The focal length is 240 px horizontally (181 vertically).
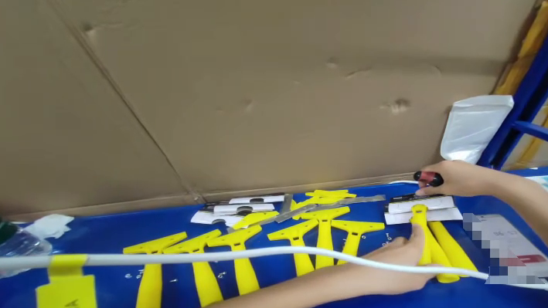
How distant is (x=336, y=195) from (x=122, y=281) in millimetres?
428

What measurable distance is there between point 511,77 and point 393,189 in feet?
1.08

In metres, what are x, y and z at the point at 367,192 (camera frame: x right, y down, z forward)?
(0.210, 0.110, 0.519)

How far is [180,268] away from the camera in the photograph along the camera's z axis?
395 mm

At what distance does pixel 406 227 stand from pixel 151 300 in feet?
1.42

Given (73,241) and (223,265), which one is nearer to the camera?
(223,265)

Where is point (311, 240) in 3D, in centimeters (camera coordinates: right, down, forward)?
(6.2, 19.8, 39.3)

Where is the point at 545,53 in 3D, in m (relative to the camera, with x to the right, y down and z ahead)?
(0.425, -0.211, 0.369)

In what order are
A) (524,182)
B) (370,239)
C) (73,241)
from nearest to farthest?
(524,182) → (370,239) → (73,241)

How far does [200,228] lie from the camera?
1.606 ft

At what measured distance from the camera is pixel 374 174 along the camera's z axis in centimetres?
55.1

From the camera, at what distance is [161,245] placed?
44.8 centimetres

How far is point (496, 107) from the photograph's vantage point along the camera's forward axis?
0.42 metres

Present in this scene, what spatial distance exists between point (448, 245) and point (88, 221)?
739 millimetres

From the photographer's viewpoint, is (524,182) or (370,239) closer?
(524,182)

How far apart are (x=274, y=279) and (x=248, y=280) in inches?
1.52

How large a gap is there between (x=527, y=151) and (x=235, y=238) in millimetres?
710

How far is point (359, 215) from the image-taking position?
438mm

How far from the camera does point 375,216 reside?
1.417 ft

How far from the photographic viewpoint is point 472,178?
1.018 ft

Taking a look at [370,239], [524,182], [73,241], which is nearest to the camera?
[524,182]

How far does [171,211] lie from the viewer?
570mm
